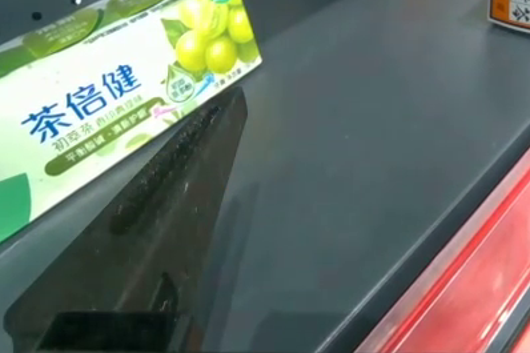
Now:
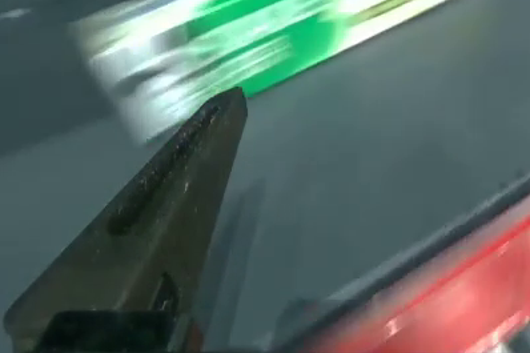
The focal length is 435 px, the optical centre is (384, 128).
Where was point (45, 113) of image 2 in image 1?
out of view
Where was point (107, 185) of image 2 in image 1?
out of view
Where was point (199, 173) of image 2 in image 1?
on the gripper
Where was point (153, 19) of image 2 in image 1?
out of view
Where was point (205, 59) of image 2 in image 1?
out of view
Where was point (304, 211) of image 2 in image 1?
out of view
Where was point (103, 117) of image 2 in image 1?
out of view
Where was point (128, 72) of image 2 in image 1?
out of view
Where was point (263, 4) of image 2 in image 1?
out of view
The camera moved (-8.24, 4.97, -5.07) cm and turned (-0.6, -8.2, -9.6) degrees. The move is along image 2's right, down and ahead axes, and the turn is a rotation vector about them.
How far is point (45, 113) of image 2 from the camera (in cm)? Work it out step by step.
Same point in image 1: out of view, so can't triangulate
Depth ≈ 22.4 cm
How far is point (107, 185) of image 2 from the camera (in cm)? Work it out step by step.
Same point in image 1: out of view, so can't triangulate
Depth ≈ 18.2 cm
